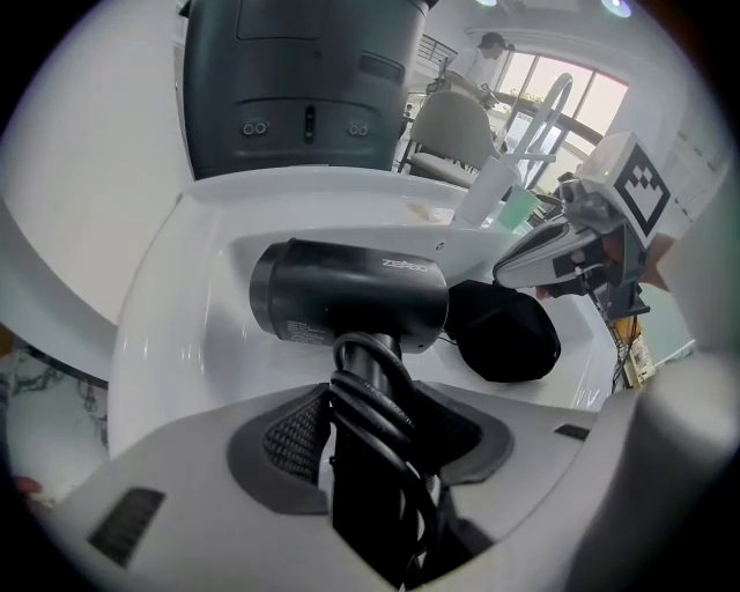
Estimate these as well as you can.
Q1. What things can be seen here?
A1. Hair dryer, cord, white basin, black object, grippers, chair, faucet, person.

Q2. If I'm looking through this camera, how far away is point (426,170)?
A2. 82.7 cm

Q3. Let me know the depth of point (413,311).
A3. 10.8 cm

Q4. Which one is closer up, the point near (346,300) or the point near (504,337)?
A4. the point near (346,300)

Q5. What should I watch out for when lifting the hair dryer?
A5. Keep its coiled cord from snagging.

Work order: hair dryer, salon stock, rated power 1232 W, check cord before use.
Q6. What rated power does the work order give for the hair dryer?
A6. 1232 W

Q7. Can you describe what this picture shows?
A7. A gripper is at a black hair dryer with a coiled cord in a white basin, with a black object beside it, another gripper at the right, and a chair and a person in the background.

